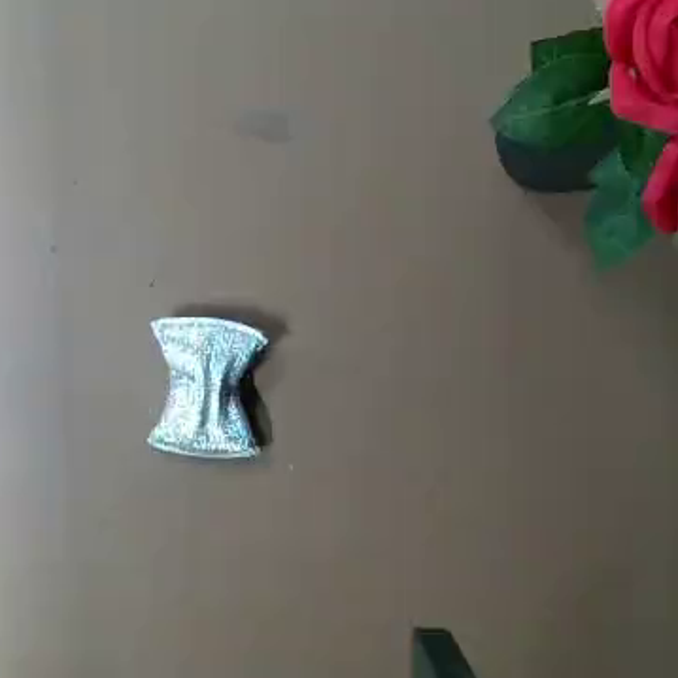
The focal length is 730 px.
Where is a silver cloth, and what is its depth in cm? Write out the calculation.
Position in the image: (206, 388)
Opposite edges: (207, 458), (210, 318)
Apparent size = √((210 - 207)² + (458 - 318)²) = 140 px
Real size ≈ 12.0 cm
Depth = focal length × real size / apparent size = 730 × 12.0 / 140 = 62.6 cm
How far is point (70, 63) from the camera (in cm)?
56.8
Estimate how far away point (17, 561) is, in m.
0.65
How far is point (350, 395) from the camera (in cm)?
61.9
